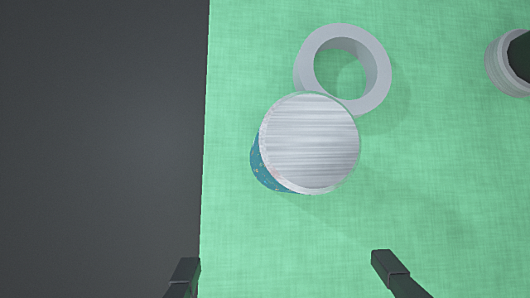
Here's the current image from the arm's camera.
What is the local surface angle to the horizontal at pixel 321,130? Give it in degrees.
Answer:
0
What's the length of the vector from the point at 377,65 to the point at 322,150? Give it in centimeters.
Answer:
17.4
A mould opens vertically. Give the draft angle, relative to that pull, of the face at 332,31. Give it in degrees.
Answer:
90
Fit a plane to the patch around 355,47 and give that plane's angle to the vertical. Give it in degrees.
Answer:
0
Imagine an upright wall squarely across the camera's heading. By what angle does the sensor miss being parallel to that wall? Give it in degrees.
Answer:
79
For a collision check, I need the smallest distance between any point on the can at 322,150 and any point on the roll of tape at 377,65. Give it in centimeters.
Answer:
3.0
